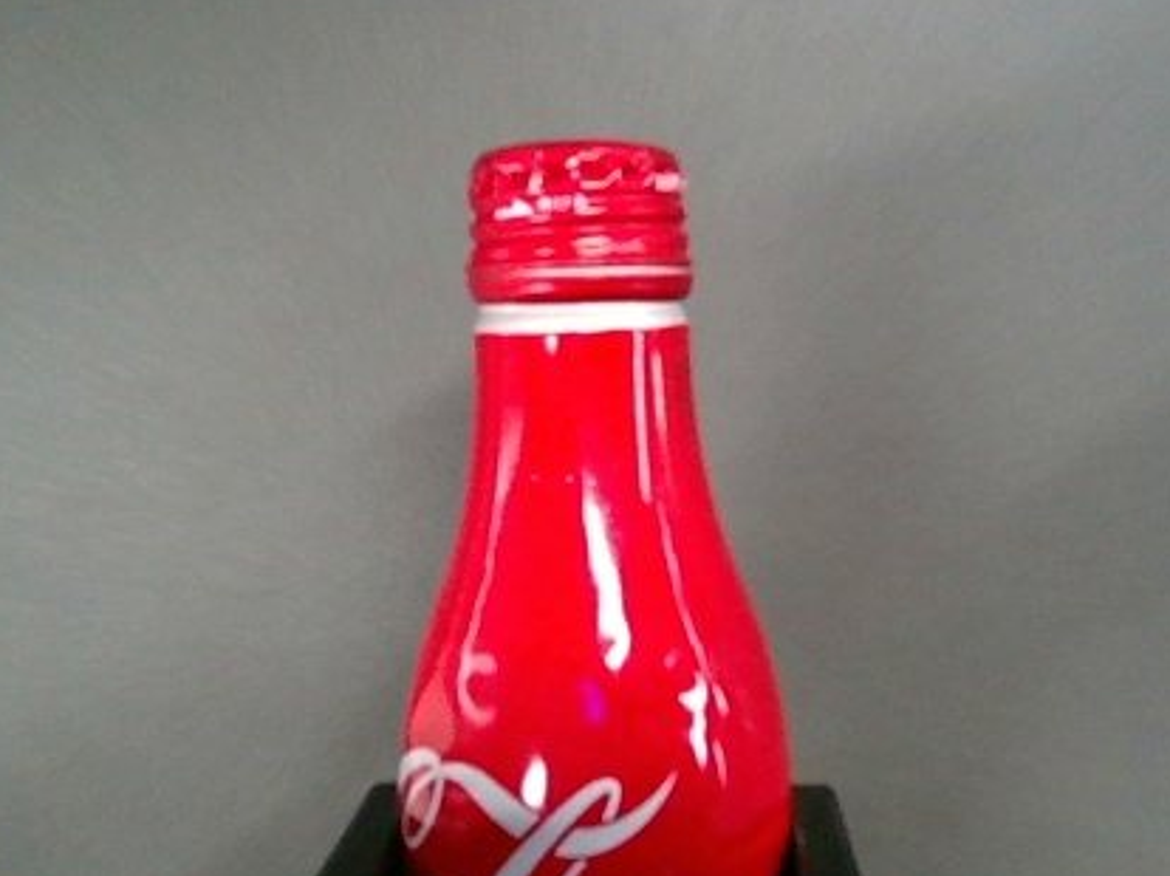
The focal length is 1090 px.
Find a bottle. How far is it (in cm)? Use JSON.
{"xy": [597, 744], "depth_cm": 12.4}
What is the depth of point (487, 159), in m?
0.13
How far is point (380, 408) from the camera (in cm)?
23.2
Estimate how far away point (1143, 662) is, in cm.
24.8
